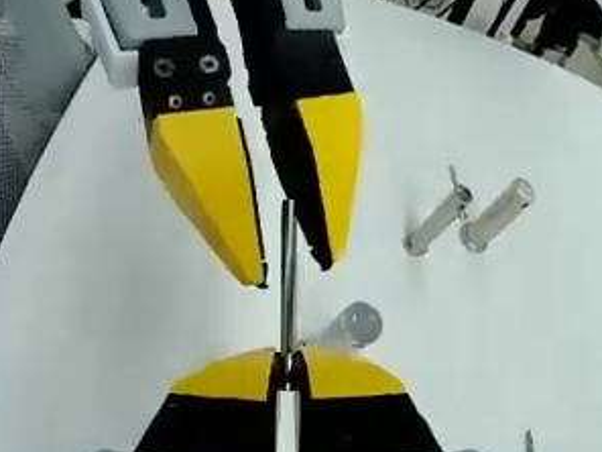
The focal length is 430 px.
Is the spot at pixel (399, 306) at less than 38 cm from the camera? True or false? True.
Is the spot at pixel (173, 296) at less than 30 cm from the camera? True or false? True.
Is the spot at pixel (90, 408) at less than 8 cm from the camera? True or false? False.
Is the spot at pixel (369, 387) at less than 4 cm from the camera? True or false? False.
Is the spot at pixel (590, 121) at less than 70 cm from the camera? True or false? True.
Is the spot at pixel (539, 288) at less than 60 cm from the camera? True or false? True.
